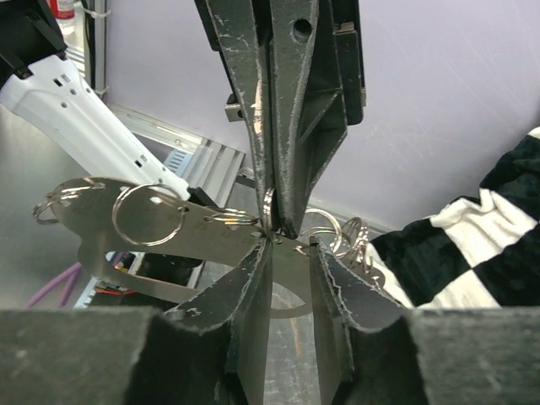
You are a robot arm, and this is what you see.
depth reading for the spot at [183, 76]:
26.2 in
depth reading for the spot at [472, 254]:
21.9 in
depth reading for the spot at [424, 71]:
22.8 in
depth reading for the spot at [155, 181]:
16.3 in
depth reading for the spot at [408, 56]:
22.4 in
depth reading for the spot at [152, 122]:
28.6 in
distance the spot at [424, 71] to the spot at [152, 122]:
20.0 in
